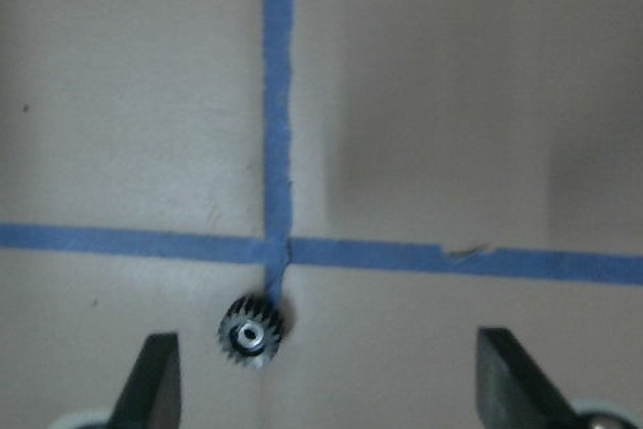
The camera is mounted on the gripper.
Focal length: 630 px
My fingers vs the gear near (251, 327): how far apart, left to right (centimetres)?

2.2 left

